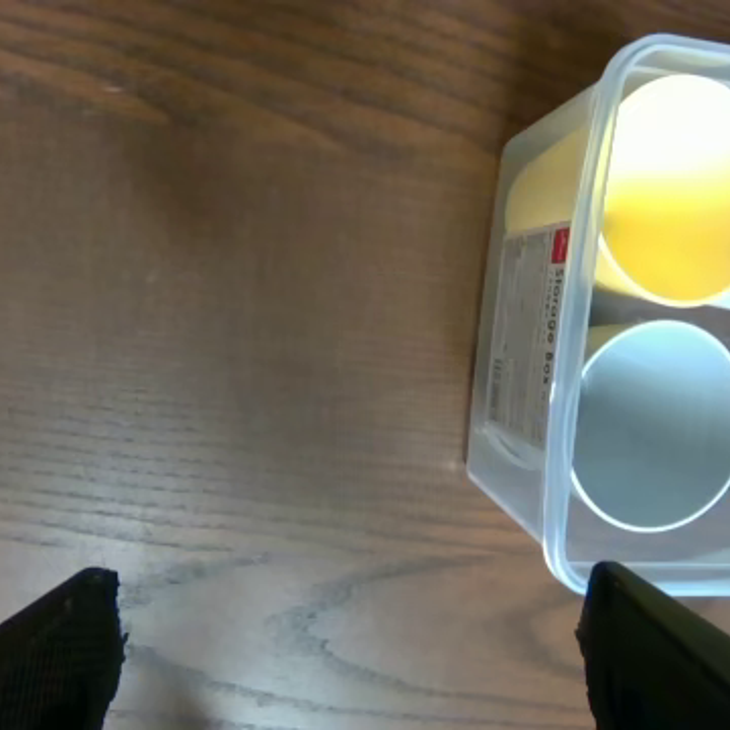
Along the tool axis, the yellow cup at (690, 199) sits beyond the tool tip by 7.3 inches.
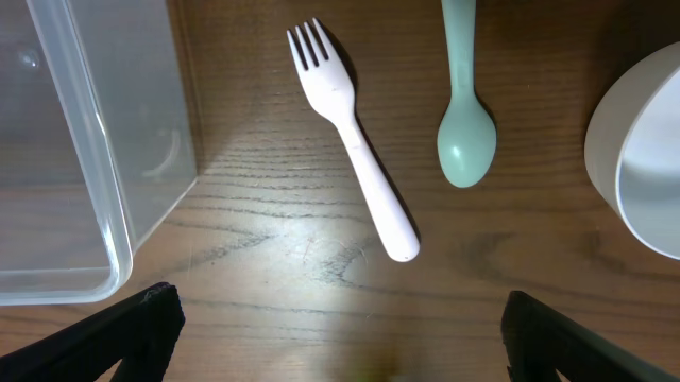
Along the tool axis, the fork at (324, 79) sits beyond the tool tip by 4.7 inches.
